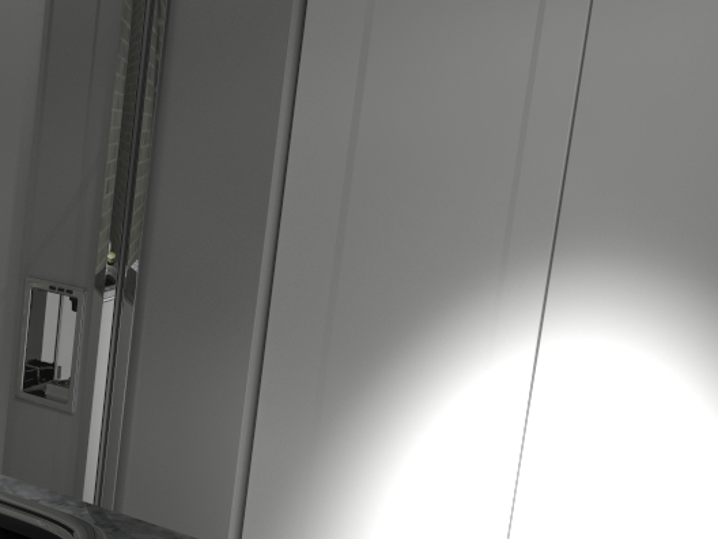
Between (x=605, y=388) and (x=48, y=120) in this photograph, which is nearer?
(x=605, y=388)

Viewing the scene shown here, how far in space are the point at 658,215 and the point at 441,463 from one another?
28.4 inches

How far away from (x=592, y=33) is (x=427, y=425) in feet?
2.99

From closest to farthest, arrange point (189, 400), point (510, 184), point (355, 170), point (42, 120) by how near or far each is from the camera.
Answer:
point (510, 184), point (355, 170), point (189, 400), point (42, 120)

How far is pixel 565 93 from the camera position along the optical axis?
2516mm

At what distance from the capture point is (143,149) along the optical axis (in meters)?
2.95

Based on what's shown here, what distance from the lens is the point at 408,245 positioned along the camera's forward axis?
8.83 ft

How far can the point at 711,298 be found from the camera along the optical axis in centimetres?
239

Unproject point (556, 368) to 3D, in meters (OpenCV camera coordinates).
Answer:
(0.42, 0.21, 2.54)

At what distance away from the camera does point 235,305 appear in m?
2.86

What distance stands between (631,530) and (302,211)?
1.02 m

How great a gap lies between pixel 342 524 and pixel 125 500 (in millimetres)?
606

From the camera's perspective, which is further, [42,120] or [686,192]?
[42,120]

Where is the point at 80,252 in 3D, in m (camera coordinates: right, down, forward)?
(-0.71, -0.04, 3.08)

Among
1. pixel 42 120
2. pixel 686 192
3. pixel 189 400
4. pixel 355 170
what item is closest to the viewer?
pixel 686 192

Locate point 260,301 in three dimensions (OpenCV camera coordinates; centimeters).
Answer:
(-23, 8, 285)

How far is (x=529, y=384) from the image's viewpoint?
101 inches

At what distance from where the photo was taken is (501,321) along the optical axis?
2.59 metres

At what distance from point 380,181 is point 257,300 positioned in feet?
1.34

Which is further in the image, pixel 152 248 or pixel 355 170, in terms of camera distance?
pixel 152 248

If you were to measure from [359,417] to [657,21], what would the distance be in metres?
1.07

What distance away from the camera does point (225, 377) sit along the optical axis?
2886 millimetres

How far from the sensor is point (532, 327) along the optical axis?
2.56 metres
